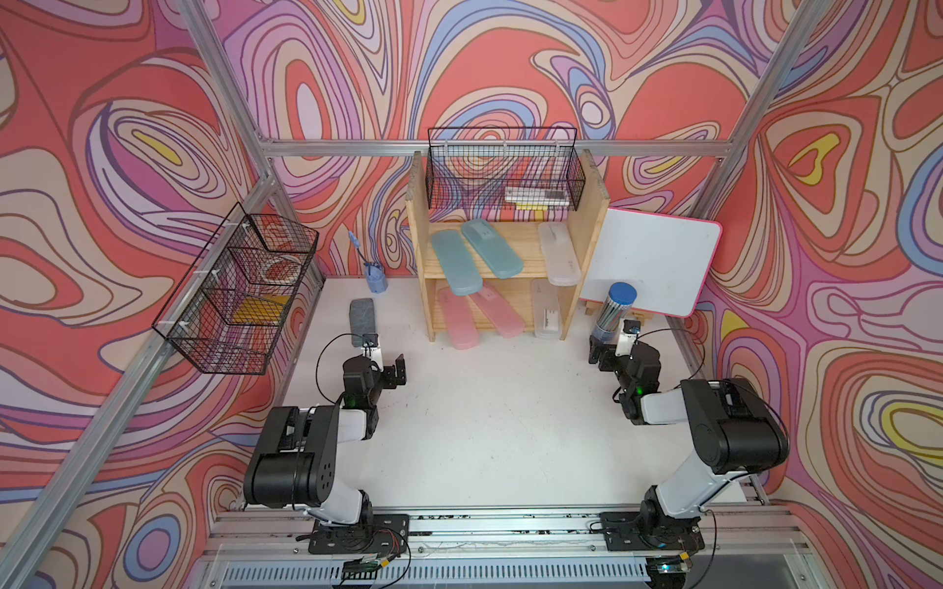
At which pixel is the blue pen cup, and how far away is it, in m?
(377, 281), 1.144 m
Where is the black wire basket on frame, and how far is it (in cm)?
(226, 317), 75.1 cm
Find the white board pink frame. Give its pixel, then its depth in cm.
(666, 258), 103.9 cm
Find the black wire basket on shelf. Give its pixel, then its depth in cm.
(505, 168), 98.2 cm
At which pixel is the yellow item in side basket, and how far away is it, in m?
(267, 308), 0.726 m
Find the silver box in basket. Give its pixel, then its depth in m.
(523, 194), 0.824 m
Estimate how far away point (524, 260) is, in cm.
88.4
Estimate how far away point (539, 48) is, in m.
0.775
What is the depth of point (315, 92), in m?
0.836
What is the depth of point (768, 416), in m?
0.498
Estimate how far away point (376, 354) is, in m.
0.844
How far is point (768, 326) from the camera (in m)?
0.819
